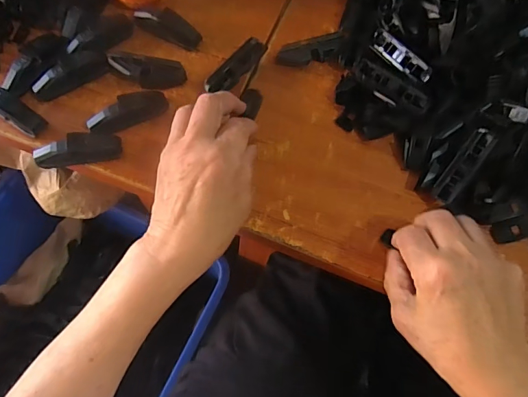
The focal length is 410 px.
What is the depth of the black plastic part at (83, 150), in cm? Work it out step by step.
Endpoints: (32, 155), (121, 142)
True size ≈ 7.9 cm
Size in the image = √((121 - 32)² + (155 - 142)²) = 90 px
Distance = focal length × true size / size in the image = 410 × 7.9 / 90 = 36.0 cm
